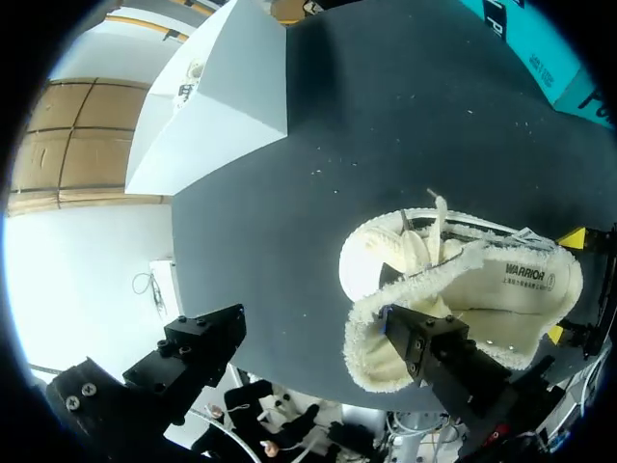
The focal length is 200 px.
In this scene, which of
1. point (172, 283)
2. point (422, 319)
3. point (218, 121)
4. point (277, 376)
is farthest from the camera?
point (172, 283)

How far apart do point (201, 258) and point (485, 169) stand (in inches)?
18.12

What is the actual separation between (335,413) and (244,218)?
1.53 metres

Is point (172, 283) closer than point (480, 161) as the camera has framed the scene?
No

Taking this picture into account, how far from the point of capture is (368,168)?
197mm

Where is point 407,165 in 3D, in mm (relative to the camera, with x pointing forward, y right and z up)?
(178, 89, 73)

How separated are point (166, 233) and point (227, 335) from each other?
134.9cm

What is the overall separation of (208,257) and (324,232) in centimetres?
24.1

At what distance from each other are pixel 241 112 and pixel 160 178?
0.25 meters

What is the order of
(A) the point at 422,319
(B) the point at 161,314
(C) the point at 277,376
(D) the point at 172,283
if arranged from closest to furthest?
(A) the point at 422,319 → (C) the point at 277,376 → (D) the point at 172,283 → (B) the point at 161,314

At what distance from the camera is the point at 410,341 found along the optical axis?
3.05 inches

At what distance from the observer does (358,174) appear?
0.20m

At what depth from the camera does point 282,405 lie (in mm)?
1342

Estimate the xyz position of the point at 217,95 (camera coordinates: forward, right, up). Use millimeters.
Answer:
(134, -92, 133)

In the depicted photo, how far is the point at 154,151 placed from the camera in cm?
18.7

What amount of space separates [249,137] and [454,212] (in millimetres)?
248

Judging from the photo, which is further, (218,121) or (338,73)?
(338,73)

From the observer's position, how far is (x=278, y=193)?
252 mm

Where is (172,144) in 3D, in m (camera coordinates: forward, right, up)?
(0.186, -0.184, 0.120)

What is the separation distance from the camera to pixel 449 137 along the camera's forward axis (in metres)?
0.15

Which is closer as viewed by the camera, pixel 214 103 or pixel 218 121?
pixel 214 103

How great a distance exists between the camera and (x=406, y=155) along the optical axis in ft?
0.58

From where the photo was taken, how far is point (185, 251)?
15.25 inches
